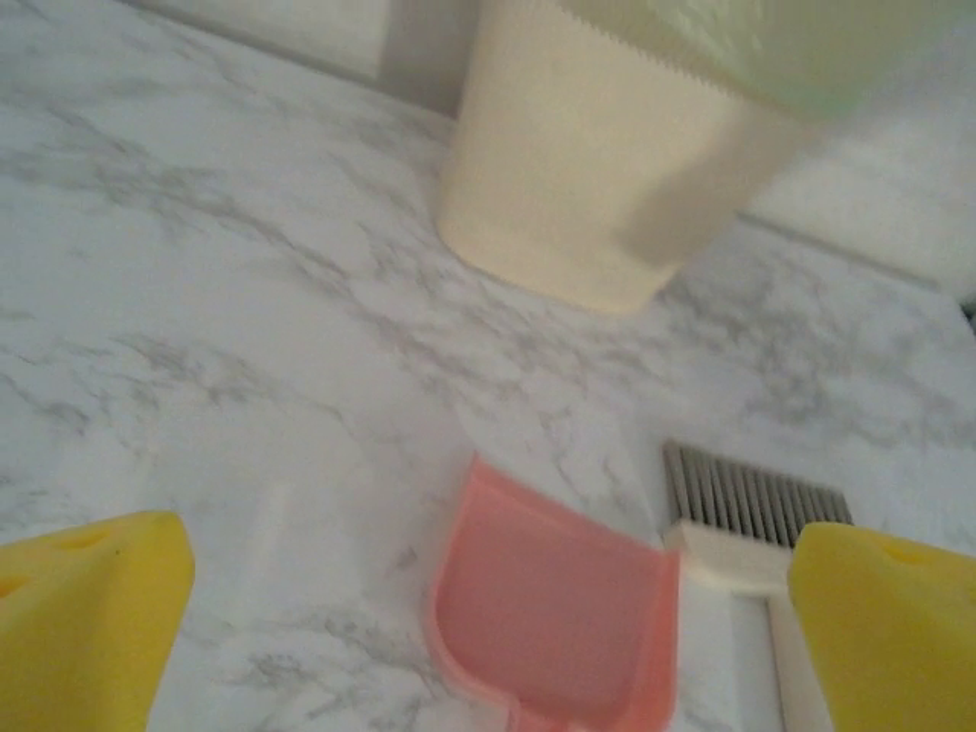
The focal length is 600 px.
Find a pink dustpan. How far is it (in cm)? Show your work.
Position in the image: (554, 618)
Edge pixels: (438, 577), (676, 654)
Size in pixels = √((676 - 438)² + (654 - 577)²) = 250 px
Actual size ≈ 13.7 cm
Distance = focal length · actual size / size in pixels = 600 · 13.7 / 250 = 32.9 cm
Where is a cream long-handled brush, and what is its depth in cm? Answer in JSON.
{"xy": [743, 514], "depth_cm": 41.1}
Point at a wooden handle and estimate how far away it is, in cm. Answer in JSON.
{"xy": [801, 697], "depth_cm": 35.3}
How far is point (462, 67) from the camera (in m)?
0.565
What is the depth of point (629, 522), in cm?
38.3
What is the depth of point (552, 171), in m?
0.378
